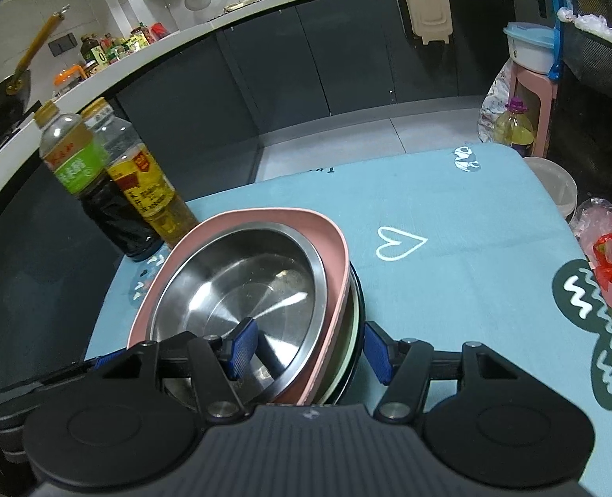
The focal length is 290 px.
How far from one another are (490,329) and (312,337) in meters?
0.158

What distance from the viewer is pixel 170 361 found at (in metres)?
0.086

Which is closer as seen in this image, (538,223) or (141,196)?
(538,223)

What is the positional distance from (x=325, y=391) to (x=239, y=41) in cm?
143.1

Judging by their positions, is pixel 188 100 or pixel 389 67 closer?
pixel 188 100

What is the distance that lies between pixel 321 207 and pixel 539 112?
911 mm

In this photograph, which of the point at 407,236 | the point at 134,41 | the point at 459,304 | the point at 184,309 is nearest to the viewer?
the point at 184,309

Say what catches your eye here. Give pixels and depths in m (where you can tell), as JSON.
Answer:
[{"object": "white bucket", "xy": [558, 186]}, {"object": "pale plate", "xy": [347, 328], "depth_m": 0.132}, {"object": "steel bowl", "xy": [243, 292], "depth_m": 0.181}, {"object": "pink stool", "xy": [546, 93]}]

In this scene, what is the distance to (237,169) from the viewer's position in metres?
1.187

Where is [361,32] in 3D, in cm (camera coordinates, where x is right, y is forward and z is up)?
(24.5, 102.8, 96.6)

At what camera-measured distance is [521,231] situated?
23.1cm

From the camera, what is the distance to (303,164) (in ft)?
4.418

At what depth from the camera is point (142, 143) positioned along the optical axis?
27.7 cm

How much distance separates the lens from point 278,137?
150.0cm

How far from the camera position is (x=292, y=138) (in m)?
1.506

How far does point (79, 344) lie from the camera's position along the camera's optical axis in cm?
38.4

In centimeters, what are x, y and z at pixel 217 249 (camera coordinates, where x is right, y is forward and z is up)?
(-5.8, 18.8, -0.1)

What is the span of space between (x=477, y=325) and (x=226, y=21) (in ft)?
4.659
